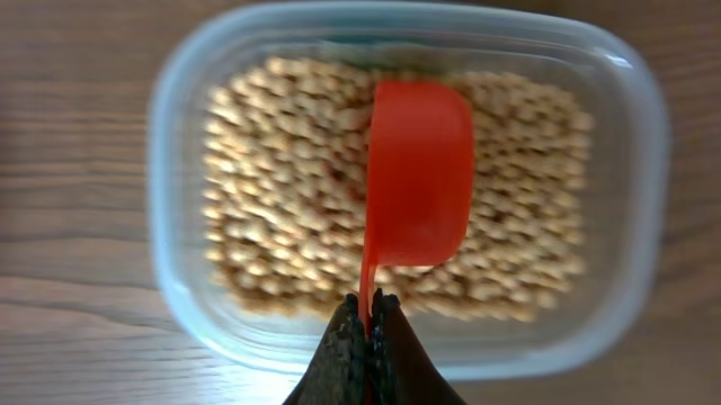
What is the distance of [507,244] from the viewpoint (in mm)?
139

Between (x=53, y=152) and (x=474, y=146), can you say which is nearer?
(x=474, y=146)

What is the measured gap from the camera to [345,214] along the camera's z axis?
13.4 centimetres

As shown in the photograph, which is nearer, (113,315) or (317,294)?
(317,294)

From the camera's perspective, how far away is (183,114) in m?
0.110

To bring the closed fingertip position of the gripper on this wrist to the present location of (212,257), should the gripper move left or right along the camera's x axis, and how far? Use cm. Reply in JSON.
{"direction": "left", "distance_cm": 4.9}

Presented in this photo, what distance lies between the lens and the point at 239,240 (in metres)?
0.129

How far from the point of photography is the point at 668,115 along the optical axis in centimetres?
19.0

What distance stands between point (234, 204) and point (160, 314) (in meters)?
0.102

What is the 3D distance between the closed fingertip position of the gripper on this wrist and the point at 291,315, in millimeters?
45

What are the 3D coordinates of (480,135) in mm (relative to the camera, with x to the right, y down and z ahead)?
(45, -24, 135)

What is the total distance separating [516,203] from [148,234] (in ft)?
0.562

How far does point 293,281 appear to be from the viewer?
0.441 ft

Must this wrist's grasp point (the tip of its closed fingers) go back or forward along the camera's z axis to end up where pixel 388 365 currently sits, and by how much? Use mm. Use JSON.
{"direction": "back", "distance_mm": 33}

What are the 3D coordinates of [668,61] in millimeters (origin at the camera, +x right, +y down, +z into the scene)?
(159, -71, 185)

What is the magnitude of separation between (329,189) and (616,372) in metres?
0.201

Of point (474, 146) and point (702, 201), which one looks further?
point (702, 201)

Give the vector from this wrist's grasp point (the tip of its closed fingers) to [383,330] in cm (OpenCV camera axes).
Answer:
(0.5, -0.9, -2.3)

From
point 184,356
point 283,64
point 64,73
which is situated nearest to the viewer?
point 283,64

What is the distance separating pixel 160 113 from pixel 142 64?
0.089m

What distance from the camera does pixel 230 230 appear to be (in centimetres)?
12.8

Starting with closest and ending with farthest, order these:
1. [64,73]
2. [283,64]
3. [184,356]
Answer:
[283,64] → [64,73] → [184,356]

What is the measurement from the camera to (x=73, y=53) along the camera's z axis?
6.68 inches

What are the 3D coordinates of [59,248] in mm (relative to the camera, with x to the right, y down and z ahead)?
(-149, 24, 181)

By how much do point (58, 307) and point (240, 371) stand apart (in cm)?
9.8

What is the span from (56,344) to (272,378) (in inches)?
4.41

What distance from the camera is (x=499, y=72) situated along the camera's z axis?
134mm
